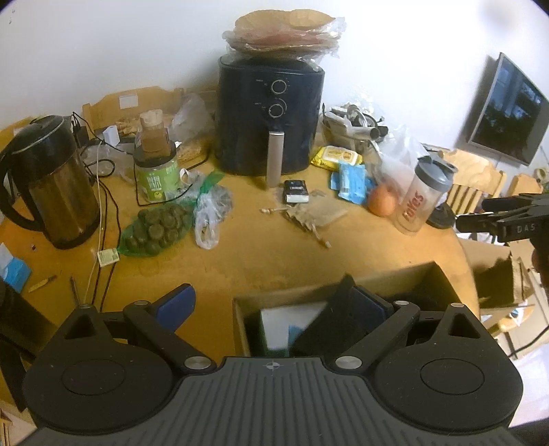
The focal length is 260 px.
So how far away from us is the brown burlap pouch seen at (317, 211) in this picture?
Options: 52.9 centimeters | 14.6 centimeters | 7.7 centimeters | 27.8 centimeters
-> 52.9 centimeters
Distance of the open cardboard box seen at (411, 269) from the lens?
Options: 79.5 centimeters | 26.5 centimeters | 137.7 centimeters | 45.9 centimeters
-> 26.5 centimeters
Report the point-to-point distance between the open cardboard box seen at (411, 269) and the yellow wipes pack seen at (338, 158).
Options: 45.2 centimeters | 29.3 centimeters
-> 45.2 centimeters
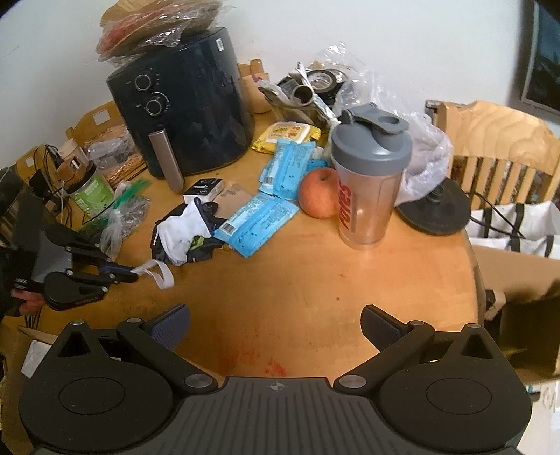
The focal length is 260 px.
So how far away from us is the red-orange apple seen at (318, 193) in this picture?
Options: 36.3 centimeters | 299.2 centimeters | 148.2 centimeters | 73.4 centimeters
-> 36.3 centimeters
Distance of the spot at pixel (267, 104) from the lens?
Options: 35.2 centimeters | 62.3 centimeters
-> 62.3 centimeters
Report the point-to-point distance between the round wooden tabletop seen at (315, 280) and the red-orange apple seen at (318, 193).
Options: 12.2 centimeters | 4.6 centimeters | 2.8 centimeters | 7.5 centimeters
-> 12.2 centimeters
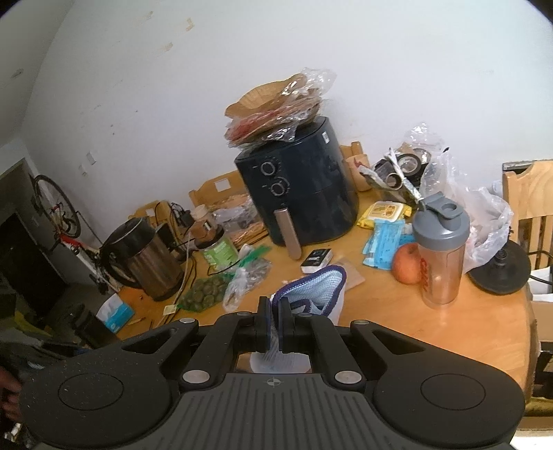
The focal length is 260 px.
So how far away from us is the air fryer seen at (311, 193) in this picture?
Options: 39.7 centimeters | 80.4 centimeters | 114.5 centimeters | 56.5 centimeters
-> 56.5 centimeters
Distance of the light blue cloth seen at (318, 287) from the lens?
Options: 10.1 centimeters | 15.3 centimeters | 23.3 centimeters
-> 15.3 centimeters
Report the point-to-point distance between the light blue cloth seen at (318, 287) and the air fryer seen at (311, 193).
Options: 80.2 centimeters | 43.6 centimeters | 23.7 centimeters
-> 43.6 centimeters
